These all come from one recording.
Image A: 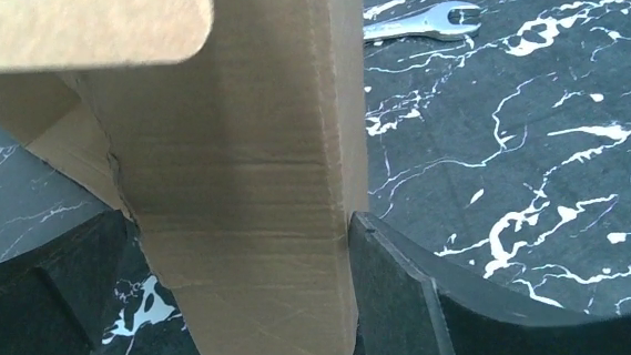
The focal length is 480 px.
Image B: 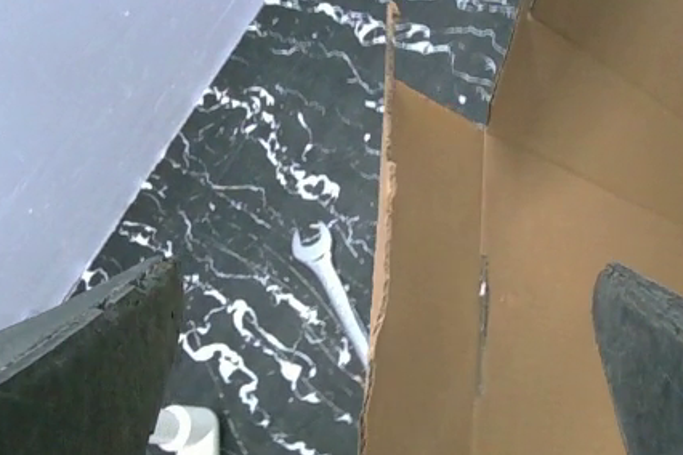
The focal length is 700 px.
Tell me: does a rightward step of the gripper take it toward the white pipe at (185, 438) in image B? no
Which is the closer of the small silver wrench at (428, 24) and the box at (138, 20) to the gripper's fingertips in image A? box
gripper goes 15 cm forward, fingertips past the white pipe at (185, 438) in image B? yes
